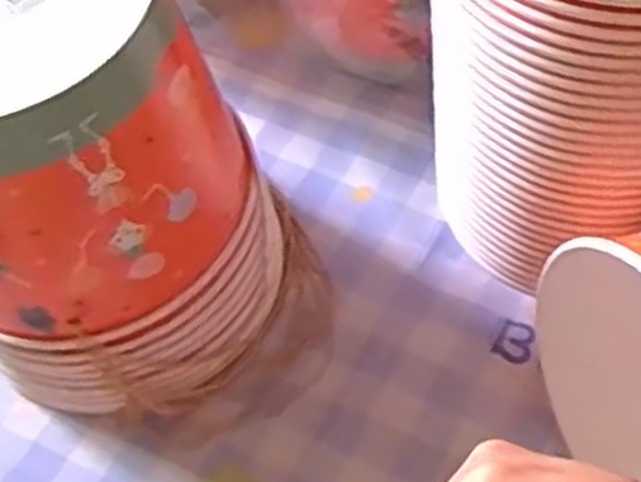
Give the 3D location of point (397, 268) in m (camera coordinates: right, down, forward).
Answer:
(0.043, 0.015, 0.539)

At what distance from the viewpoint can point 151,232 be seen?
42.3cm

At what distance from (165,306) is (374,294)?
12.5 cm

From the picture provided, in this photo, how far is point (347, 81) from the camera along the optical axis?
623 mm

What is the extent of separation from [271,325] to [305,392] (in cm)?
4.5

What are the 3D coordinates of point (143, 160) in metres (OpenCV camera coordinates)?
(-0.069, -0.032, 0.395)

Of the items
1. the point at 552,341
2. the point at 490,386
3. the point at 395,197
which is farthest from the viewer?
the point at 395,197

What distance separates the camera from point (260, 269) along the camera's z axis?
503 millimetres

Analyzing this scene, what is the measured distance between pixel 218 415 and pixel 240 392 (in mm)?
16

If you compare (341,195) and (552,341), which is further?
(341,195)

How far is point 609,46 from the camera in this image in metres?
0.361

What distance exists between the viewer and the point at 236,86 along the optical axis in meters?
0.644

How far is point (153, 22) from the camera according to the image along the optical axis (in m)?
0.379

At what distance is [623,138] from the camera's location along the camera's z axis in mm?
413

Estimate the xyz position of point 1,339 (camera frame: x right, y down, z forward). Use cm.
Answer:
(-14.2, 4.3, 46.4)

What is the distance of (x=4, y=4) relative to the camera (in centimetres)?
40.1

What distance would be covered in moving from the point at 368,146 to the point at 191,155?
0.637 feet

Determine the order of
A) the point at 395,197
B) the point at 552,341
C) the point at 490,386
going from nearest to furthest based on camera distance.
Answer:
1. the point at 552,341
2. the point at 490,386
3. the point at 395,197

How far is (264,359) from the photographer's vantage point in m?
0.524

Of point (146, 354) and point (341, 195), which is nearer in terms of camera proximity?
point (146, 354)

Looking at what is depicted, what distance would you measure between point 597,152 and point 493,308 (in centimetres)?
13.5

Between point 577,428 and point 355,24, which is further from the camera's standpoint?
point 355,24

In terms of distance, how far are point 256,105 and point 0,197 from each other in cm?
27.5
